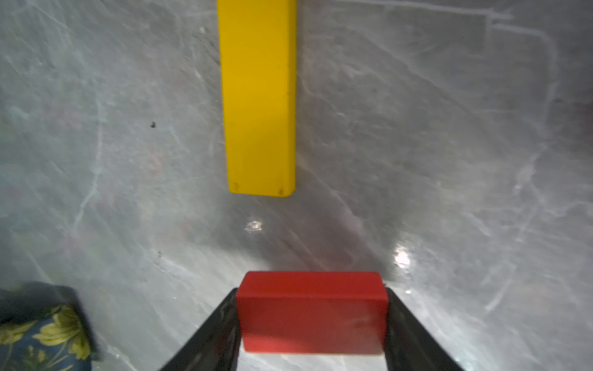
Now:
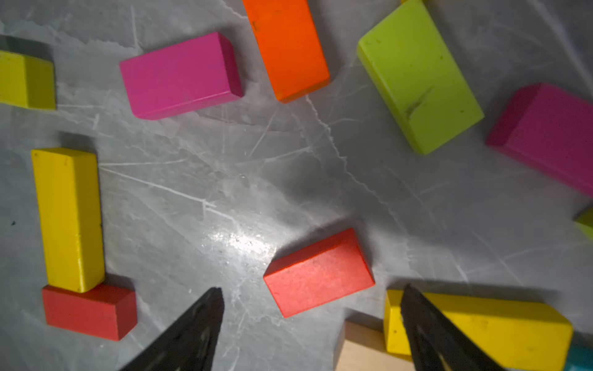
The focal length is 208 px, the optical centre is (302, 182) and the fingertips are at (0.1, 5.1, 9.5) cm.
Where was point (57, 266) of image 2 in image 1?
[245, 160]
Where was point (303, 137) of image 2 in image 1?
out of view
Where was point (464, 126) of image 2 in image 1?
out of view
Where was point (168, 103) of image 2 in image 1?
out of view
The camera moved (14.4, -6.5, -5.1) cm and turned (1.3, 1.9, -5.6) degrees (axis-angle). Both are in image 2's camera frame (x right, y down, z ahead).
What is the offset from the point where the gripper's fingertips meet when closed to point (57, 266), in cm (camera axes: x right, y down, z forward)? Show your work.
In image 1: (245, 160)
Lens distortion: small
Corrected for the turn = (245, 160) rotated by (-1.3, -1.9, 5.6) degrees = (240, 159)
Disparity in x = 240 - 57 = 183 px
Pixels from centre = 240 - 302 = -62 px
Depth = (focal length * move right - pixels from centre * move ahead) / disparity = (208 * 14.4 - (-62) * (-5.1)) / 183 = (2995.2 - 316.2) / 183 = 2679 / 183 = 14.6 cm
Right of the camera ≈ -17.3 cm
Down from the camera ≈ 5.5 cm
From the fingertips = (right, down, depth) - fingertips = (-17.3, 5.5, 14.6) - (0.1, 5.1, 9.5) = (-17.4, 0.4, 5.1) cm
Is that point where the fingertips would close? no
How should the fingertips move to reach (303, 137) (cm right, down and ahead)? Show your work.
In image 1: out of view, so can't triangulate
Estimated depth ≈ 12.1 cm
Right of the camera ≈ 0.0 cm
Down from the camera ≈ -2.4 cm
From the fingertips = (right, down, depth) - fingertips = (0.0, -2.4, 12.1) - (0.1, 5.1, 9.5) = (-0.1, -7.5, 2.6) cm
Is that point where the fingertips would close? no
